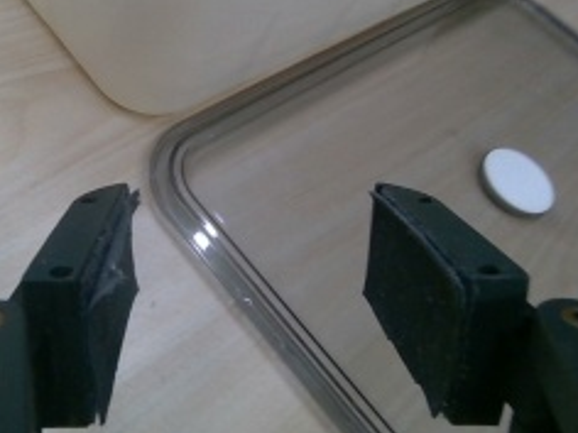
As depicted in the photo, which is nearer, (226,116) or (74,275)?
(74,275)

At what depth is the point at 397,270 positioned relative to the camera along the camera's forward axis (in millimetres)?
95

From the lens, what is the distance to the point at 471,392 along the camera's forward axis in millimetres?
80

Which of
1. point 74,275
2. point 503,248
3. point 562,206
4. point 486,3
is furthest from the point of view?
point 486,3

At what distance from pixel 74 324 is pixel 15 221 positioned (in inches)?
4.56

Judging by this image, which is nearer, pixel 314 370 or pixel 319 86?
pixel 314 370

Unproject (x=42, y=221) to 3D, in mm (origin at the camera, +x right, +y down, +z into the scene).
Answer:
(-83, 2, 170)

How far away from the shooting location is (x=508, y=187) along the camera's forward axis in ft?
0.850

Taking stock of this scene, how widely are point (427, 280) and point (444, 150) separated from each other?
0.193 m

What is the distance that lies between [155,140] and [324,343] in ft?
0.324

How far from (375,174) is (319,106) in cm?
4.1

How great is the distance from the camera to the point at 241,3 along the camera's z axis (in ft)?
0.554

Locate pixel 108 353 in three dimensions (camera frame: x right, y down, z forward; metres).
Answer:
(-0.028, 0.021, 0.080)

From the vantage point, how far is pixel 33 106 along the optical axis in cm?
18.9

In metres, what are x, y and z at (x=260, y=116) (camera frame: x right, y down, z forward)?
(-0.013, -0.044, 0.232)

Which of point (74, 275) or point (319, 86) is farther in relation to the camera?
point (319, 86)

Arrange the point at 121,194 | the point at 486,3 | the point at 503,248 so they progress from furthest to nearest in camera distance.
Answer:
the point at 486,3 > the point at 503,248 > the point at 121,194

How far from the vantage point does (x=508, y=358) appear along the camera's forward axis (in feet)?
0.259

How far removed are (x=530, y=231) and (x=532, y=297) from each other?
0.114 feet

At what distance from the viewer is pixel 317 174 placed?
0.227m

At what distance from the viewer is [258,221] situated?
0.204m

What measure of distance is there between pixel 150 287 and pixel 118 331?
91 mm

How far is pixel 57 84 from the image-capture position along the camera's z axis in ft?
0.650
